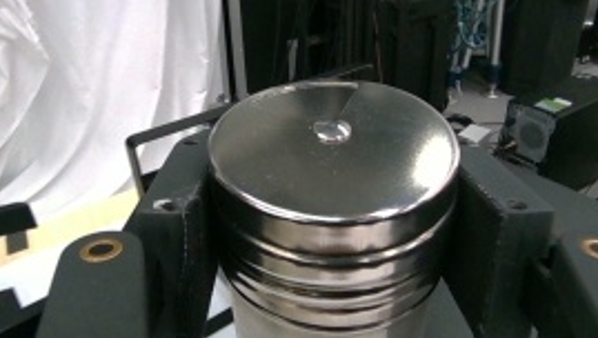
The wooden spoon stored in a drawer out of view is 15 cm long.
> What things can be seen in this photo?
A shiny metal container between dark gripper jaws, white draped fabric, and dark equipment with cables in the background.
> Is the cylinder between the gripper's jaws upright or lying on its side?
Upright
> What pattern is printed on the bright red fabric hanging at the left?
The fabric hanging at the left is white, not red, and it has no visible printed pattern.
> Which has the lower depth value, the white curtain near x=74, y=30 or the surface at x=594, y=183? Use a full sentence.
Measured from the camera, the closer of the white curtain near x=74, y=30 and the surface at x=594, y=183 is the white curtain near x=74, y=30.
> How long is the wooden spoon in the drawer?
15 cm
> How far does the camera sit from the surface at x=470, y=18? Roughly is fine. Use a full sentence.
In this image, the depth of the surface at x=470, y=18 is roughly 2.1 meters.
